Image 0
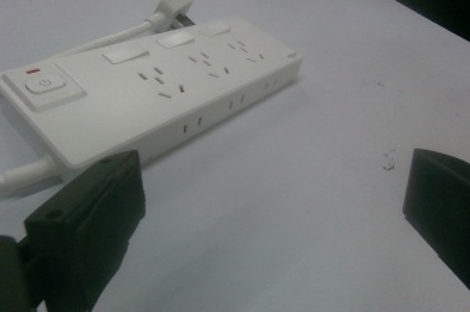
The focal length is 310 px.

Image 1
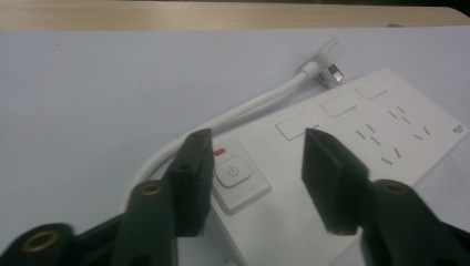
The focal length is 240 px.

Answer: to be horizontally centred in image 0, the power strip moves right.
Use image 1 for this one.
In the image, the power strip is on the right.
